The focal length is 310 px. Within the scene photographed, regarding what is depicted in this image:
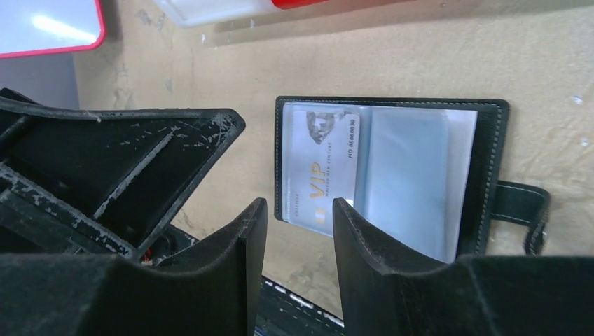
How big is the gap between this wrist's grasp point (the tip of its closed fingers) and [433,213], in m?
0.07

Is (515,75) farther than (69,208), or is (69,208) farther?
(515,75)

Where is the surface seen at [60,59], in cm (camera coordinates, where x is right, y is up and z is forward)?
(-45.2, 21.2, 56.0)

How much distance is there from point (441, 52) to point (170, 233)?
37.6 centimetres

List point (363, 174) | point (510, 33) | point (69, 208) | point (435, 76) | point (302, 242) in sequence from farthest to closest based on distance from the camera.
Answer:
1. point (302, 242)
2. point (363, 174)
3. point (435, 76)
4. point (510, 33)
5. point (69, 208)

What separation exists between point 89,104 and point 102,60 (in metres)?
0.11

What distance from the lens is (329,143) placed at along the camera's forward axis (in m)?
0.21

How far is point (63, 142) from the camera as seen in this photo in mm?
118

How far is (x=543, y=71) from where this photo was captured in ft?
0.46

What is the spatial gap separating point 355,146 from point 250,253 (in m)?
0.12

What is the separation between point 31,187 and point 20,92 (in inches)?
23.79

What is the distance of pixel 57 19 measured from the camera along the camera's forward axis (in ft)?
1.25

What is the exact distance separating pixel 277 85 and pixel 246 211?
152mm

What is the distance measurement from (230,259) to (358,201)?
0.14 meters

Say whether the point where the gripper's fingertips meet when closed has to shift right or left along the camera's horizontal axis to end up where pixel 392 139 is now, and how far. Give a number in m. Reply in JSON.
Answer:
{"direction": "right", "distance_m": 0.054}

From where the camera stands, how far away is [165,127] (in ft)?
0.45

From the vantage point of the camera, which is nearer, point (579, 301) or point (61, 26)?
point (579, 301)

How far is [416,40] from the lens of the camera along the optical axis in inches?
6.86

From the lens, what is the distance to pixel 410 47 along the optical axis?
17.7 cm

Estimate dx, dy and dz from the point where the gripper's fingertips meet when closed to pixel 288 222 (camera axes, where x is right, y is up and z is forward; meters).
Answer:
(-0.010, -0.025, 0.103)

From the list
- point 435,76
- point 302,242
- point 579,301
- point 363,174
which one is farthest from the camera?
point 302,242

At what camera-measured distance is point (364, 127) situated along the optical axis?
19.0 centimetres

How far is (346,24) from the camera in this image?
20.0cm

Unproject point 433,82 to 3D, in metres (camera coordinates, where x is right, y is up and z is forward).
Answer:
(0.075, 0.052, 0.172)

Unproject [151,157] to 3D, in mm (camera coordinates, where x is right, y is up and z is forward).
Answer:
(-67, 7, 134)

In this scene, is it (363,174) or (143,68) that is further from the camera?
(143,68)

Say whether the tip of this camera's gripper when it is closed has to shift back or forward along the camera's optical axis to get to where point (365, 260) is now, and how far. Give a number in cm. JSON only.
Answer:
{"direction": "back", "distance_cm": 7.6}
